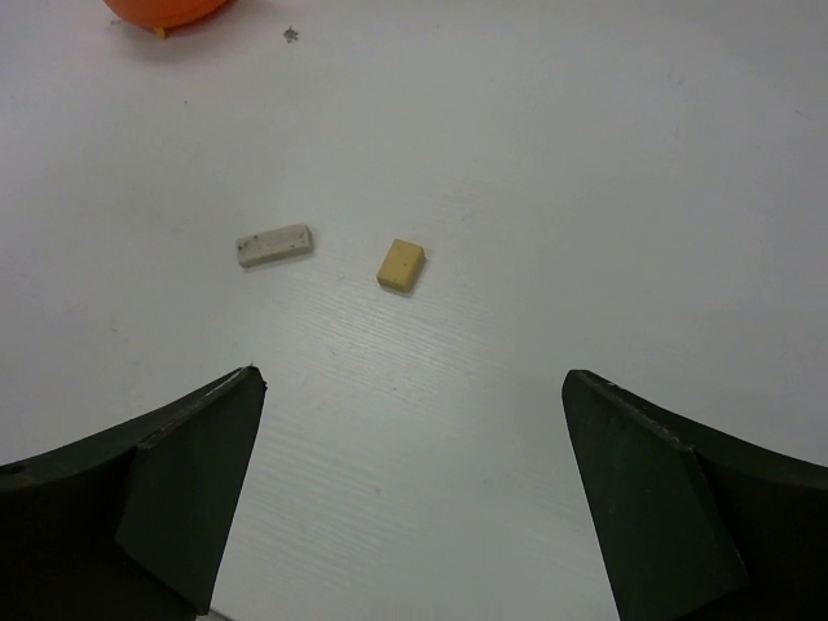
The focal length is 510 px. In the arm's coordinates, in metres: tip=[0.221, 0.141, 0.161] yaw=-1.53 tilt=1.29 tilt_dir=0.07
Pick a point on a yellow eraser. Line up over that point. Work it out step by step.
Yellow eraser: pixel (404, 261)
Spot straight below the gripper: (444, 461)
Error right in the picture ~ -0.023 m
Error up in the picture ~ 0.129 m
Picture right, in the arm's axes = (cos(yaw), sin(yaw)) = (cos(-1.53), sin(-1.53)) = (0.041, -0.999)
Picture up, in the arm's axes = (-sin(yaw), cos(yaw)) = (0.999, 0.041)
Move = error right * picture right + error up * picture up = -0.023 * (0.041, -0.999) + 0.129 * (0.999, 0.041) = (0.128, 0.028) m
Target = tip + move = (0.221, 0.141) + (0.128, 0.028) = (0.349, 0.169) m
Length of the move = sqrt(0.128**2 + 0.028**2) = 0.131 m
Lined up before the move (within 0.02 m)? 0.131 >= 0.02, so no
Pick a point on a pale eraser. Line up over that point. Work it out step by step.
Pale eraser: pixel (286, 242)
Spot straight below the gripper: (444, 461)
Error right in the picture ~ -0.108 m
Error up in the picture ~ 0.152 m
Picture right, in the arm's axes = (cos(yaw), sin(yaw)) = (cos(-1.53), sin(-1.53)) = (0.041, -0.999)
Picture up, in the arm's axes = (-sin(yaw), cos(yaw)) = (0.999, 0.041)
Move = error right * picture right + error up * picture up = -0.108 * (0.041, -0.999) + 0.152 * (0.999, 0.041) = (0.147, 0.114) m
Target = tip + move = (0.221, 0.141) + (0.147, 0.114) = (0.368, 0.255) m
Length of the move = sqrt(0.147**2 + 0.114**2) = 0.186 m
Lined up before the move (within 0.02 m)? 0.186 >= 0.02, so no
